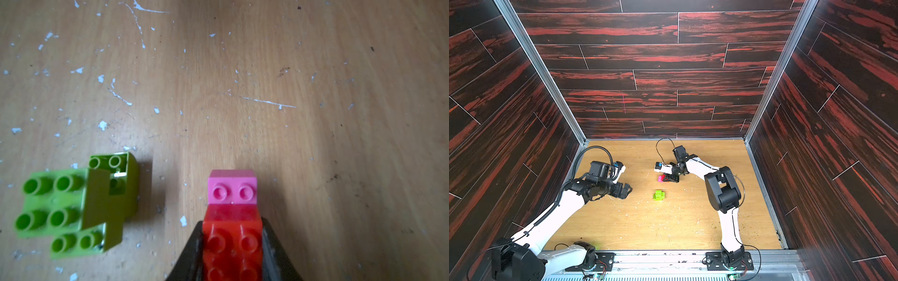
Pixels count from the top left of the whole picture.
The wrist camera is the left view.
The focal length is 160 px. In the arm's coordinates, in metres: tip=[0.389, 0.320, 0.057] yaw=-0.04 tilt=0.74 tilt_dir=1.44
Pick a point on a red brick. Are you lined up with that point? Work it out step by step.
Red brick: pixel (231, 245)
Going straight down, the gripper lands at: (227, 229)
Offset right in the picture ≈ 0.001 m
Offset up in the picture ≈ -0.003 m
Picture right, in the arm's axes = (cos(yaw), sin(yaw)) = (cos(-0.04), sin(-0.04)) = (0.999, -0.040)
Picture up, in the arm's axes = (-sin(yaw), cos(yaw)) = (0.040, 0.999)
Move = offset right × picture right + offset up × picture up = 0.001 × (0.999, -0.040) + (-0.003) × (0.040, 0.999) = (0.001, -0.003) m
New position = tip + move = (0.389, 0.320) + (0.001, -0.003) = (0.390, 0.317) m
Length of the move = √(0.001² + (-0.003)²) = 0.003 m
Lined up (within 0.02 m)? 0.003 < 0.02, so yes
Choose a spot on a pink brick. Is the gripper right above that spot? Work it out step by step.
Pink brick: pixel (232, 187)
Going straight down, the gripper lands at: (227, 229)
Offset right in the picture ≈ 0.004 m
Offset up in the picture ≈ 0.023 m
Picture right, in the arm's axes = (cos(yaw), sin(yaw)) = (cos(-0.04), sin(-0.04)) = (0.999, -0.040)
Picture up, in the arm's axes = (-sin(yaw), cos(yaw)) = (0.040, 0.999)
Move = offset right × picture right + offset up × picture up = 0.004 × (0.999, -0.040) + 0.023 × (0.040, 0.999) = (0.005, 0.023) m
New position = tip + move = (0.389, 0.320) + (0.005, 0.023) = (0.394, 0.343) m
Length of the move = √(0.005² + 0.023²) = 0.024 m
Lined up (within 0.02 m)? 0.024 ≥ 0.02, so no
